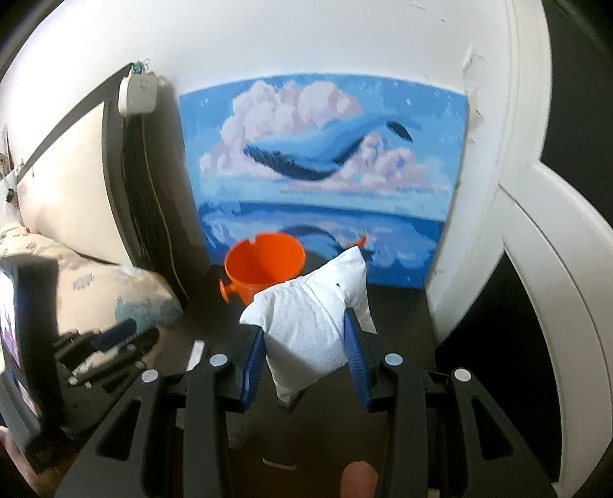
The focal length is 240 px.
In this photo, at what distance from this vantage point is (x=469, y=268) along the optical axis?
16.43 inches

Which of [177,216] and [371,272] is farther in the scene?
[177,216]

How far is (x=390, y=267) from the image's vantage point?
1.495 feet

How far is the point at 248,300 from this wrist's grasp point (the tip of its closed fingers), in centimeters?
22.9

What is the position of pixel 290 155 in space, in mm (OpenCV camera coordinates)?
(-27, -169, 362)

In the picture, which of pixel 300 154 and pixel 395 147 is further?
pixel 300 154

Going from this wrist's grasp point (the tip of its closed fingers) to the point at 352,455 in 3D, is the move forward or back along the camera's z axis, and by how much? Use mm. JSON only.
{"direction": "forward", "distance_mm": 117}

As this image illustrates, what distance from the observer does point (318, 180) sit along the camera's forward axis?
0.379m

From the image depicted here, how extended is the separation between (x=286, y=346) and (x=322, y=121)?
330mm

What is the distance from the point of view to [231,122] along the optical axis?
340mm

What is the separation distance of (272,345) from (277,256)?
1.017ft

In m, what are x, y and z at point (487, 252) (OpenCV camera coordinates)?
(0.343, -0.013, 0.352)

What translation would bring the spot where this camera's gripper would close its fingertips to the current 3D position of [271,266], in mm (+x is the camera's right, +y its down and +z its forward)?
(-65, -24, 297)

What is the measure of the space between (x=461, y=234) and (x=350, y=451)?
1.470 feet

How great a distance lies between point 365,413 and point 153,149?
653 millimetres

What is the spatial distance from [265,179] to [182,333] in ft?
1.094

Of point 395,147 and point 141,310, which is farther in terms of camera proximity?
point 141,310

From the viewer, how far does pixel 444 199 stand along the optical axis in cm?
34.8

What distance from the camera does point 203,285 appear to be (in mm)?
500

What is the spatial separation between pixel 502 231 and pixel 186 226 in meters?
0.687

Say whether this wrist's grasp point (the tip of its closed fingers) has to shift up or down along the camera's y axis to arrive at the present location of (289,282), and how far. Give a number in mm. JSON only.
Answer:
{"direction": "up", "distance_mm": 24}

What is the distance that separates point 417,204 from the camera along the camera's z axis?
0.366 m

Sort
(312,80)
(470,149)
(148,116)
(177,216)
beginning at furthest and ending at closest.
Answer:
(177,216) > (148,116) > (470,149) > (312,80)

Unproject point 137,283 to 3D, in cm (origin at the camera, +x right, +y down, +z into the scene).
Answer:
(-36.8, 5.2, 41.9)

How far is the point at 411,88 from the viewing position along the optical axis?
0.256 meters

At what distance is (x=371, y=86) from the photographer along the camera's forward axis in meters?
0.270

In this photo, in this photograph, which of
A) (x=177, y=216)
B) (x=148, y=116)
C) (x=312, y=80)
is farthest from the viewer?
(x=177, y=216)
